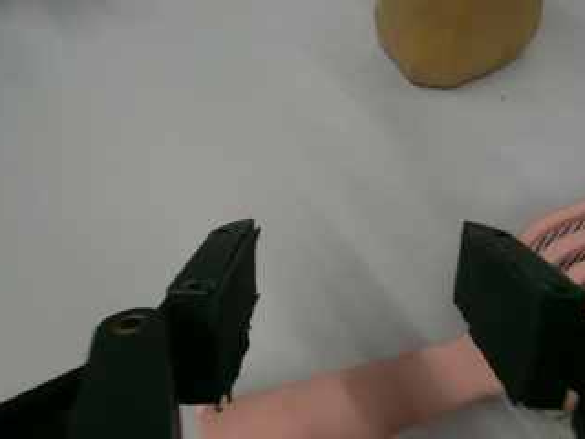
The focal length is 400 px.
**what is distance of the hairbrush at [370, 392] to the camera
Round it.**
13 centimeters.

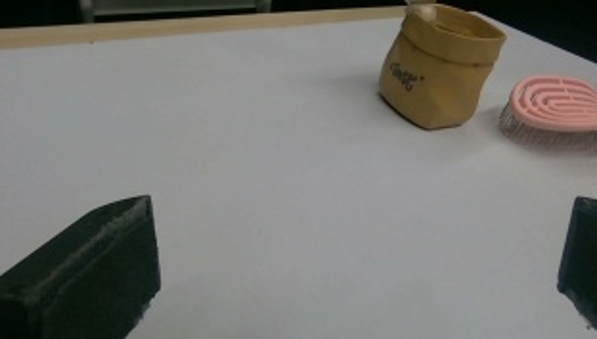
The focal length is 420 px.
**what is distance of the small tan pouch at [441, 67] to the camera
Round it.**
30 centimeters.

